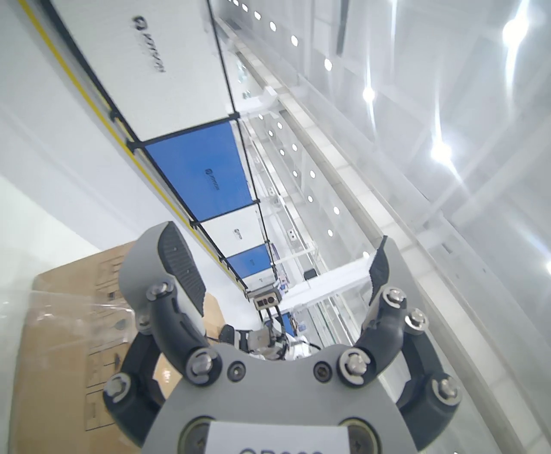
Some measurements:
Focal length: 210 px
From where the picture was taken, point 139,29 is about 55 in away.
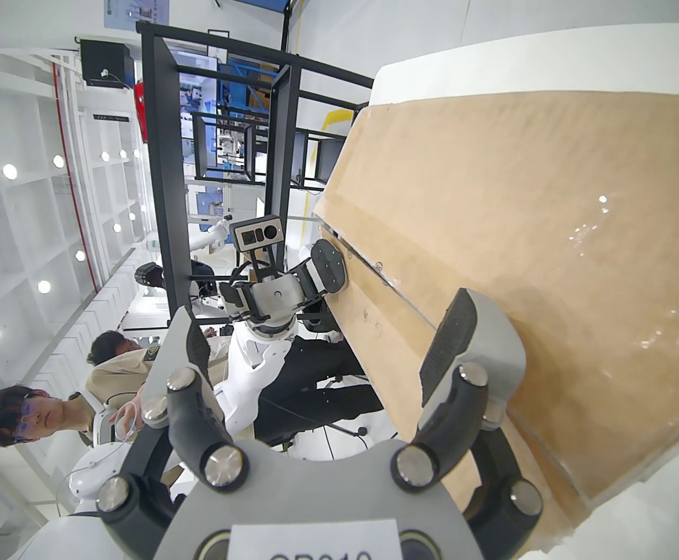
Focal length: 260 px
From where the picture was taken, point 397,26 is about 52 in away.
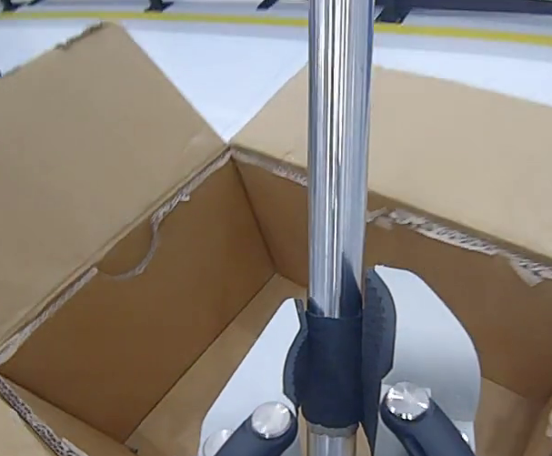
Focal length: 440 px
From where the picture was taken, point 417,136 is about 13 in away.
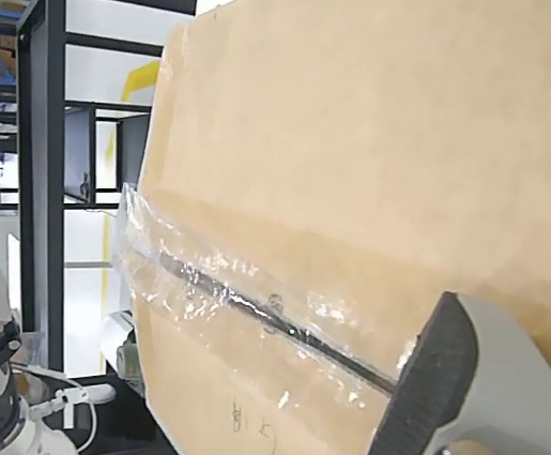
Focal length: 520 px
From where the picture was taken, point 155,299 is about 11 in away.
